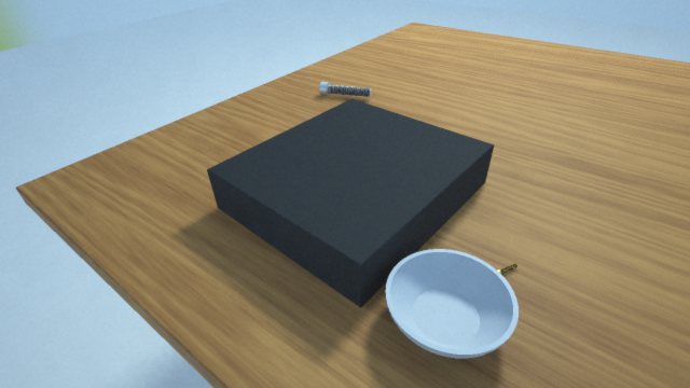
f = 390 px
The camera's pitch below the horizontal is 37°.
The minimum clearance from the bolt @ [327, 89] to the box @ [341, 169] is 0.119 metres.
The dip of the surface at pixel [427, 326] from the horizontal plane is 0°.
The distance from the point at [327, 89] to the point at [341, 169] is 0.329 metres.
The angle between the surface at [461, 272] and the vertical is 39°.
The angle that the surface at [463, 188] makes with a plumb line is 0°.
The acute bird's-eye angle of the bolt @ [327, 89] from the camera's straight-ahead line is 73°.
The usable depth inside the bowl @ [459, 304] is 0.026 metres.
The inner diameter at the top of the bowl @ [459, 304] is 0.094 metres.
